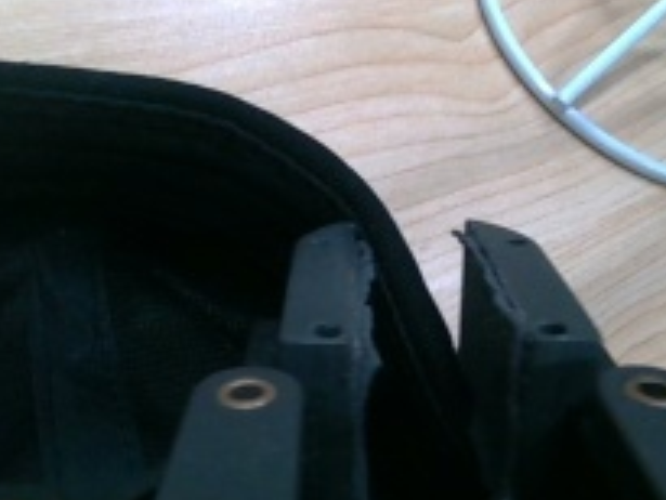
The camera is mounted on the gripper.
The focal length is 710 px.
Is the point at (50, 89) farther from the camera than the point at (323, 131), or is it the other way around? The more distant is the point at (323, 131).
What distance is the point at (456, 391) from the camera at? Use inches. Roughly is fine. 4 in.
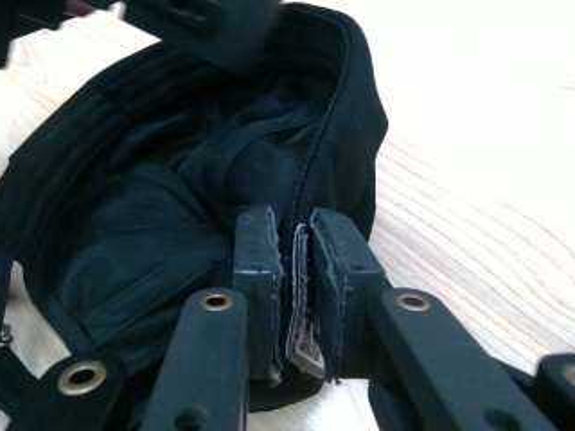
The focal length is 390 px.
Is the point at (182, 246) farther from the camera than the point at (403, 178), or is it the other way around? The more distant is the point at (403, 178).
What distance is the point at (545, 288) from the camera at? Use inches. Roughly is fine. 7 in.
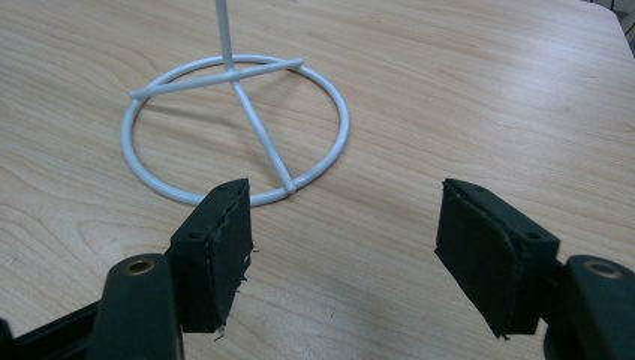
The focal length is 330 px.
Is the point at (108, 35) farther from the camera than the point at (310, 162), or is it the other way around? The more distant is the point at (108, 35).
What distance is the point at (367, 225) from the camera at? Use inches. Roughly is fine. 6 in.
